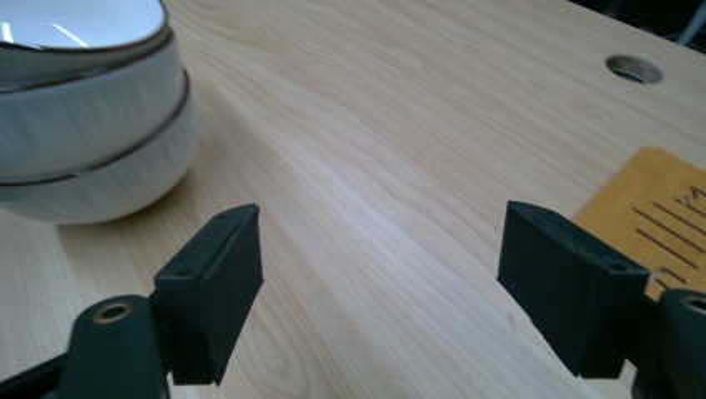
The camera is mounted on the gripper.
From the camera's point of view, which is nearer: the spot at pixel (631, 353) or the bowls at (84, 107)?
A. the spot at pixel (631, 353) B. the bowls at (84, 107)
A. the spot at pixel (631, 353)
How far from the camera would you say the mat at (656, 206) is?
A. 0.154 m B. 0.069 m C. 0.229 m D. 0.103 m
C. 0.229 m
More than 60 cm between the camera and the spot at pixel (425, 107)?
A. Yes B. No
B. No
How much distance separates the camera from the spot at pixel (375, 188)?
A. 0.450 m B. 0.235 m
B. 0.235 m
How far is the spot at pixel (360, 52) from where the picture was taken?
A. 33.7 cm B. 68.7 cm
A. 33.7 cm
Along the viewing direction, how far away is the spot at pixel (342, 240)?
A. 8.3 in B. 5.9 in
A. 8.3 in
